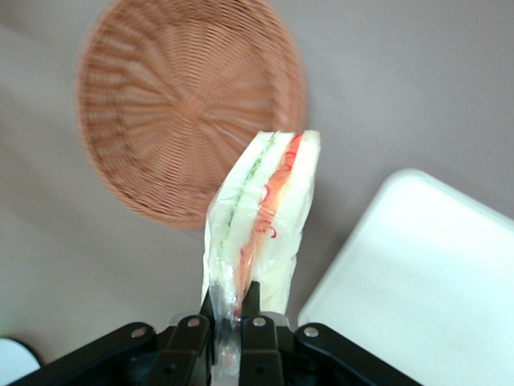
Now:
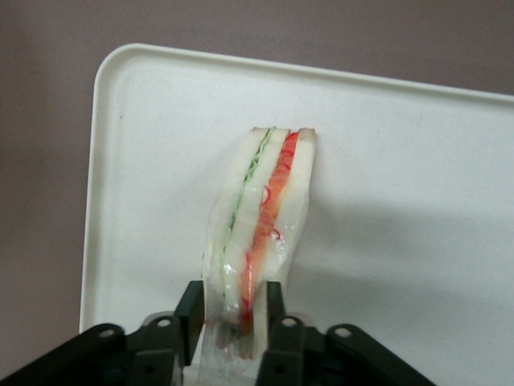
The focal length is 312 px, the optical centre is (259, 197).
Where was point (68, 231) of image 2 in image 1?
[317, 252]
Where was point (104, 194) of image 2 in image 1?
[355, 242]
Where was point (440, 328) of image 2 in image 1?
out of view
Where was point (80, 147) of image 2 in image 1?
[352, 209]
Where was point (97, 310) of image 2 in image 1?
[314, 304]
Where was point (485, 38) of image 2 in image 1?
out of view
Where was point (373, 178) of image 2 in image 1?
out of view
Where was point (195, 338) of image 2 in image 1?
on the gripper
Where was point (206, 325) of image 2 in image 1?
moved
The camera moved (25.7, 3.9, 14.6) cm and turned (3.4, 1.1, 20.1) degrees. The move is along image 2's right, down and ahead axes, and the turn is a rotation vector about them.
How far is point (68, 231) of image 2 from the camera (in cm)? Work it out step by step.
Same point in image 1: (317, 252)
Lens distortion: small
Corrected for the turn = (317, 252) rotated by (-3.4, -1.1, -20.1) degrees = (330, 248)
Shift in x = 330 − 68 = 262 px
Pixels from centre = 330 − 259 = 71 px
Depth = (focal length × move right − pixels from centre × move ahead) / shift = (312 × 25.7 − 71 × 14.6) / 262 = (8018.4 − 1036.6) / 262 = 6981.8 / 262 = 26.6 cm
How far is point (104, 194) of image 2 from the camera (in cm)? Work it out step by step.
Same point in image 1: (355, 242)
Lens distortion: small
Corrected for the turn = (355, 242) rotated by (-3.4, -1.1, -20.1) degrees = (362, 225)
Shift in x = 362 − 104 = 258 px
Pixels from centre = 362 − 259 = 103 px
Depth = (focal length × move right − pixels from centre × move ahead) / shift = (312 × 25.7 − 103 × 14.6) / 258 = (8018.4 − 1503.8) / 258 = 6514.6 / 258 = 25.3 cm
